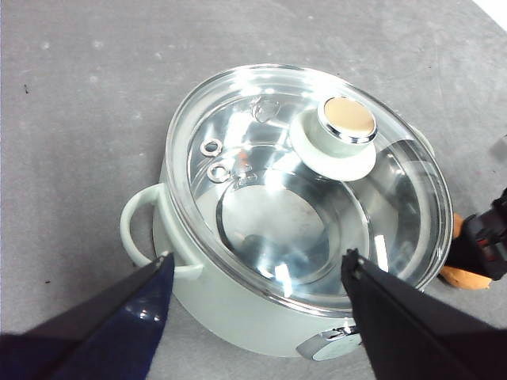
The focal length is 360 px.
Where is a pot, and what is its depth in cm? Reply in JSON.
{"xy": [238, 316], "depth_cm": 26.1}
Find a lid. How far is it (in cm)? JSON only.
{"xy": [308, 190], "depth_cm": 41.7}
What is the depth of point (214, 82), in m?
0.314
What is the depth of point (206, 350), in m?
0.327
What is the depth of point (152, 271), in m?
0.112
